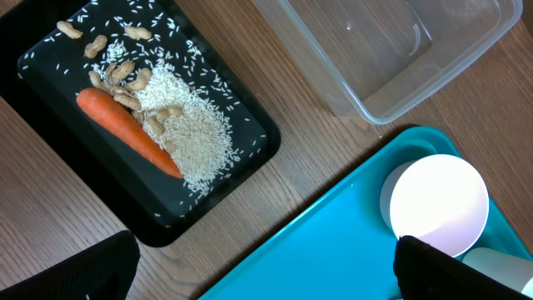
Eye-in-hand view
the carrot at (126, 129) left or right of hand	Left
lateral correction for the black tray at (50, 92)	Left: 24.0 cm
forward gap from fingertips along the gripper's pointing direction to the carrot at (126, 129)	19.5 cm
the black tray at (50, 92) forward distance from tips along the gripper's pointing direction	22.3 cm
